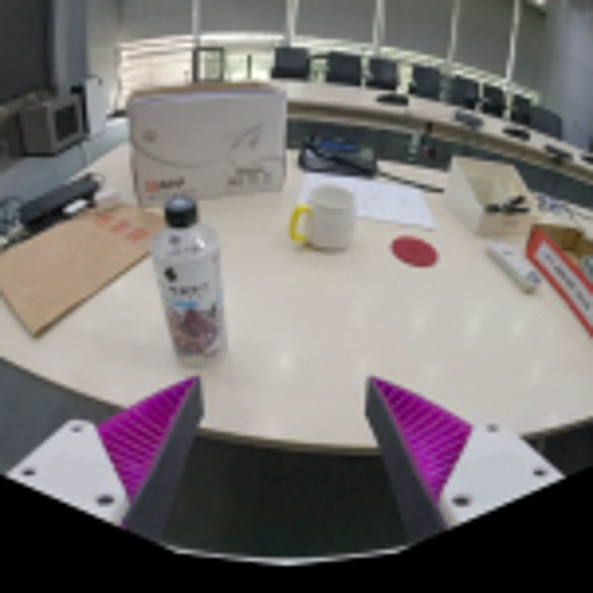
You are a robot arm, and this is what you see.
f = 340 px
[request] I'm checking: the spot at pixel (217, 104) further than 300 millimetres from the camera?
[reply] yes
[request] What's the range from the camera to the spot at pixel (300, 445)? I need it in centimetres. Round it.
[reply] ~33 centimetres
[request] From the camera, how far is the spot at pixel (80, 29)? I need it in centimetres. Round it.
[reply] ~266 centimetres
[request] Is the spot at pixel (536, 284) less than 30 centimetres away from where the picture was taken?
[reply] no
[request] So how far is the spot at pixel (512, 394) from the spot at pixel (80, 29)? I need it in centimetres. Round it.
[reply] ~518 centimetres
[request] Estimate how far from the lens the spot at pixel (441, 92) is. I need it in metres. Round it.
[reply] ~4.41 metres
